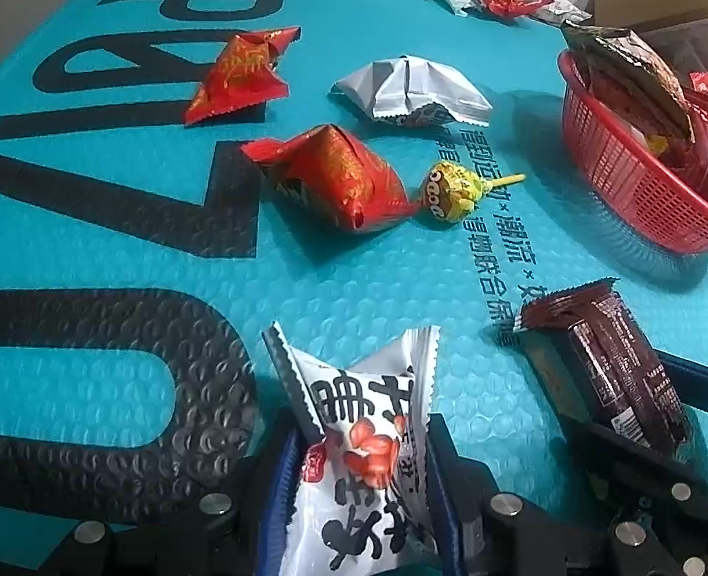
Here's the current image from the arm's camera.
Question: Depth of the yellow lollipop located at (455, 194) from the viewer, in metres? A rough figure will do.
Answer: ~0.17 metres

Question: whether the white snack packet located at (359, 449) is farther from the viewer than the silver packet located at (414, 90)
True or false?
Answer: false

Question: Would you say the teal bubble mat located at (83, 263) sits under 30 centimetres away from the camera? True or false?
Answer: true

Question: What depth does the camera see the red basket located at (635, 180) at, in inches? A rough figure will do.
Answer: ~7 inches

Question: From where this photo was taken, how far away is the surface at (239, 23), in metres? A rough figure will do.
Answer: ~0.27 metres

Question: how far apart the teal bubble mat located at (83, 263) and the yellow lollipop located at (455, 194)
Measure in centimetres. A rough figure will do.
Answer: ~15 centimetres

